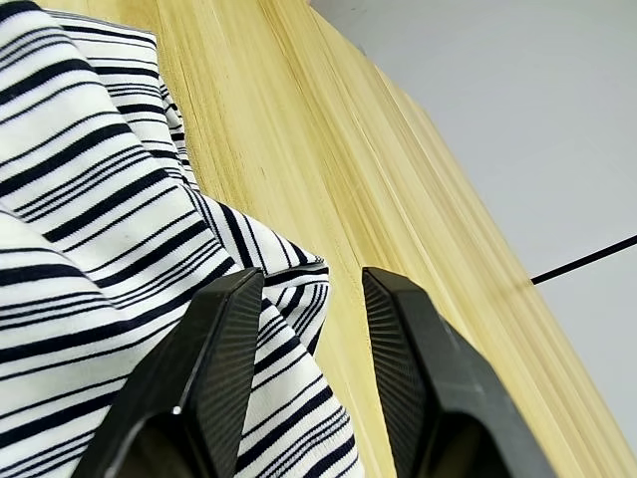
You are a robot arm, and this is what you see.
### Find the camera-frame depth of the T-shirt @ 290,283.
About 14.1 cm

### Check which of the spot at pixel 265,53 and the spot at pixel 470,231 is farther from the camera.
The spot at pixel 470,231

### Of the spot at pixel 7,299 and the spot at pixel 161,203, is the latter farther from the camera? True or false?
True

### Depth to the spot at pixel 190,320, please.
About 6.5 cm

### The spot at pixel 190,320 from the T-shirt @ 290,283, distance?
About 7.7 cm

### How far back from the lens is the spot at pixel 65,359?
About 8.3 cm

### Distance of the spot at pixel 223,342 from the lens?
About 6.4 cm

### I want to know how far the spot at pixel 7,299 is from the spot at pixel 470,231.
About 59.1 cm

